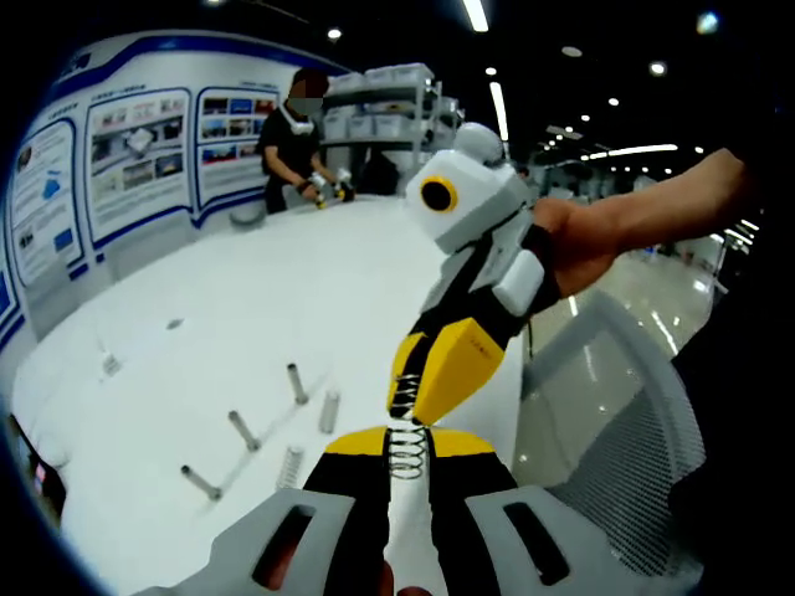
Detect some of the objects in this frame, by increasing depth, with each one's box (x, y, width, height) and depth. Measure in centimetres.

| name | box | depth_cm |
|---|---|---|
| metal rod | [229, 411, 32, 41] | 21.2 |
| metal rod | [319, 390, 21, 45] | 27.4 |
| metal rod | [287, 363, 21, 42] | 27.6 |
| white plastic bin | [328, 72, 37, 22] | 187.8 |
| white plastic bin | [374, 114, 41, 25] | 209.5 |
| white plastic bin | [349, 115, 25, 24] | 219.3 |
| white plastic bin | [323, 112, 26, 28] | 226.0 |
| white plastic bin | [440, 97, 18, 17] | 262.3 |
| white plastic bin | [434, 122, 21, 27] | 289.8 |

